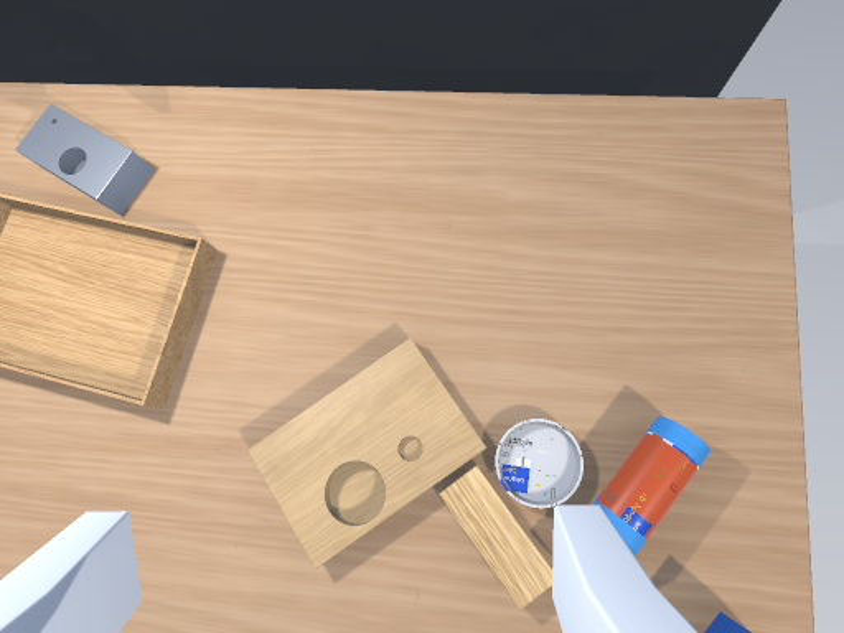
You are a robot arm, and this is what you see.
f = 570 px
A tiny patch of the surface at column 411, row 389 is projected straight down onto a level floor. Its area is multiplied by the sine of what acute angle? around 90°
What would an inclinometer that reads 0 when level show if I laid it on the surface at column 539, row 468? around 0°
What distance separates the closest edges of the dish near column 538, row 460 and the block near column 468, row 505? around 6 millimeters
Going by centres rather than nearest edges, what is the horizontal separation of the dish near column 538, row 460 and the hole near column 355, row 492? around 145 millimeters
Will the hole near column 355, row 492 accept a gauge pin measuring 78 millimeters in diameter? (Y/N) N
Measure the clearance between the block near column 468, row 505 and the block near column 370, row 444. around 6 millimeters
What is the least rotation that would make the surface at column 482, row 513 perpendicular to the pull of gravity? around 0°
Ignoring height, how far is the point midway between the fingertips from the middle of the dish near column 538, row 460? around 74 millimeters
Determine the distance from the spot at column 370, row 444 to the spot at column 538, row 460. around 134 millimeters
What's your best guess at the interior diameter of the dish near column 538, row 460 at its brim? around 63 millimeters
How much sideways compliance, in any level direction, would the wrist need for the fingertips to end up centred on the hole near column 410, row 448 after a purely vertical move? around 35 millimeters
